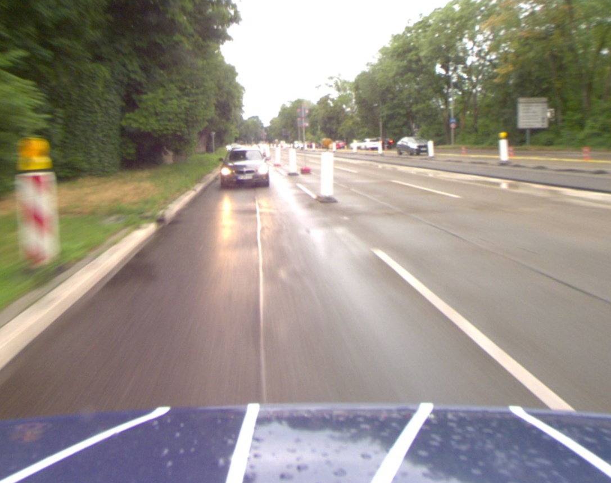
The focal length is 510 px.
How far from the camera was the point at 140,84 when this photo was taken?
2113cm

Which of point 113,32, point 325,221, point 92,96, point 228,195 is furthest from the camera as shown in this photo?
point 113,32

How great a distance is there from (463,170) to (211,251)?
18.2 meters

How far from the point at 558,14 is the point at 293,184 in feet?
111

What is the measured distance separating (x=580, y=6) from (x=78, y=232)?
4492 cm

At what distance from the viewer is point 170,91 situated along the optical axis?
66.0 feet

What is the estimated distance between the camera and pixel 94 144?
17.9 metres

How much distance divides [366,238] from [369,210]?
3406 millimetres

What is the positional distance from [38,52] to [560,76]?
4159cm

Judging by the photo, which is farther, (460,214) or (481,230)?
(460,214)

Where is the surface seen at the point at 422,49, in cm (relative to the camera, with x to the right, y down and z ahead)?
(1244, -2061, 5381)

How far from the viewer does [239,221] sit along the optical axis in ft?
35.5

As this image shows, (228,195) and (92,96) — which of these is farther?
(92,96)

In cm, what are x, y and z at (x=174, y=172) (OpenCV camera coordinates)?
(-581, -301, 2175)

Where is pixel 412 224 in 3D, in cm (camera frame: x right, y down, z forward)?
(195, -39, 1003)

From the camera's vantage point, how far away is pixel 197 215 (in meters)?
12.1

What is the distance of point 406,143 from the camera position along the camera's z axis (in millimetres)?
46486

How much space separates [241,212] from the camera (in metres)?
12.2

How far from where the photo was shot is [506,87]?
46641mm

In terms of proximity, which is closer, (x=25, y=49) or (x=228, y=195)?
(x=25, y=49)

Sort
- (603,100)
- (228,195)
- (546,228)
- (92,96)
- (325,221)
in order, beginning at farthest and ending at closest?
(603,100) > (92,96) > (228,195) > (325,221) > (546,228)

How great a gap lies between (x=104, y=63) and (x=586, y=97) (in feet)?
121

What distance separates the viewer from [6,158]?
9872 mm
